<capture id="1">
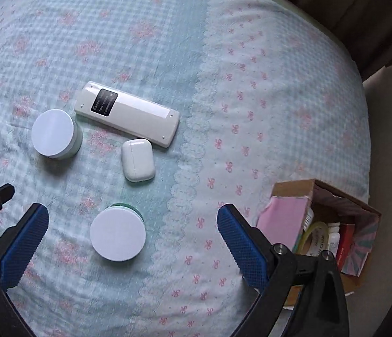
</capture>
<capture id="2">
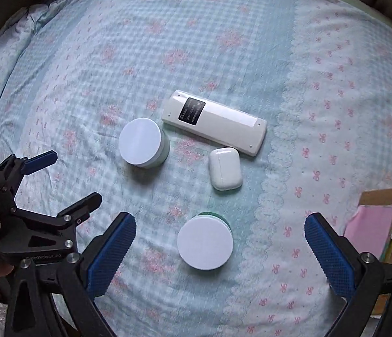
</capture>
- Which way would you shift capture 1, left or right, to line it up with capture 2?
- Right
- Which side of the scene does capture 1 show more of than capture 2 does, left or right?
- Right
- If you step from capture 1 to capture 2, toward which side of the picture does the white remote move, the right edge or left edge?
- Right edge
